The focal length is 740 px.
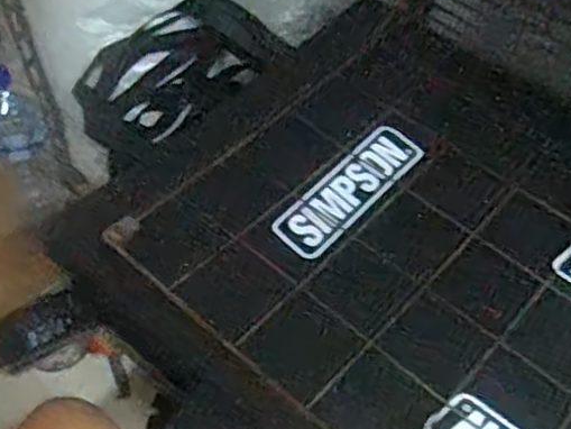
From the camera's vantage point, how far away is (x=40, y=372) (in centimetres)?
108.2

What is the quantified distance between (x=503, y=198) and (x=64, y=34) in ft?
2.287

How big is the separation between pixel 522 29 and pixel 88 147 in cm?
67.4

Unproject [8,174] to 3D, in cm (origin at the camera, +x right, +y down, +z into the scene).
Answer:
(-50.0, -7.2, 130.9)

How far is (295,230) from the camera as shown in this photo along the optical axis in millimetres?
915

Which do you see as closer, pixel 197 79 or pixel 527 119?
pixel 527 119

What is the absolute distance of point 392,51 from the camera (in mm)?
1132

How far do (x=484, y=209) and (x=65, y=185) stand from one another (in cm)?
67.5

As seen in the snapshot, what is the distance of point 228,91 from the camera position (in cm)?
121.3

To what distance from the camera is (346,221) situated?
3.056ft

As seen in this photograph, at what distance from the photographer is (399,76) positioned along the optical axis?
1.123 meters

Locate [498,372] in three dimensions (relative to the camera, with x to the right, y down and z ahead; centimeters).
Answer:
(22.7, 16.8, 80.5)

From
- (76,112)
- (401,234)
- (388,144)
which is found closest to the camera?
(401,234)

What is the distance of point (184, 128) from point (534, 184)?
21.36 inches

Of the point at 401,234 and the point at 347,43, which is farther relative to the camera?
the point at 347,43

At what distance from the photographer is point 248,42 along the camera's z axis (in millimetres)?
1188

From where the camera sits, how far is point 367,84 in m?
1.138

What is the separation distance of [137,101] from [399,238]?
49.0 cm

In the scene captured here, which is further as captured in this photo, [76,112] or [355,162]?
[76,112]

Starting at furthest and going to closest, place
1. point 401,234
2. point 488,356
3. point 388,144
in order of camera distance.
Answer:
point 388,144 → point 401,234 → point 488,356

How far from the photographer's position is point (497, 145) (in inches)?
41.41

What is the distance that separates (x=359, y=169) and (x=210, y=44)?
0.351 meters

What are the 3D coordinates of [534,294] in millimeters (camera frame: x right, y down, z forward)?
(284, 92, 866)
